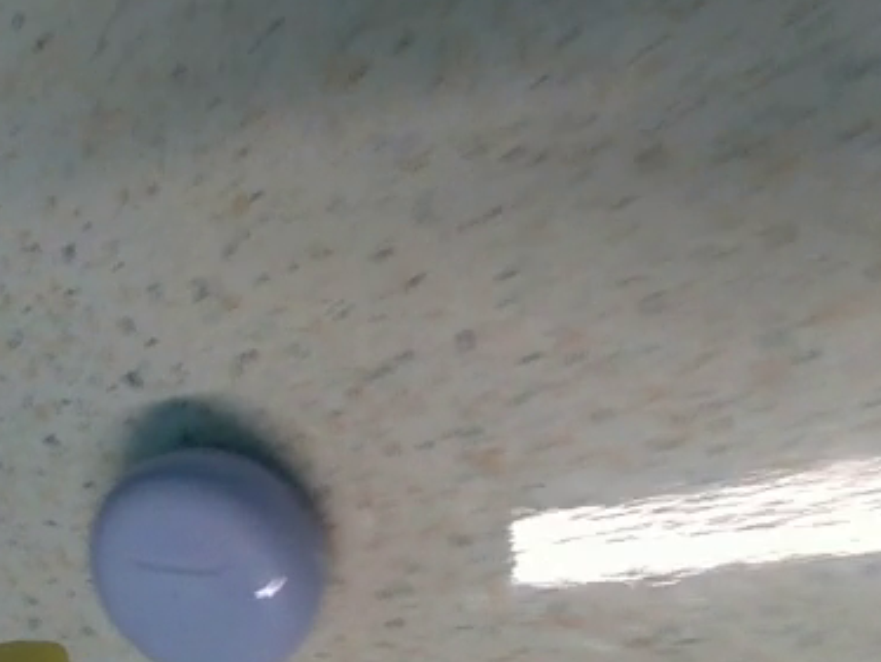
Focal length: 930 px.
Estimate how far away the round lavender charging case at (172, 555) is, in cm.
18.2
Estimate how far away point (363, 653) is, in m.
0.20
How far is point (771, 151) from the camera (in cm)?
14.9
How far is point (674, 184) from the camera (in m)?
0.15
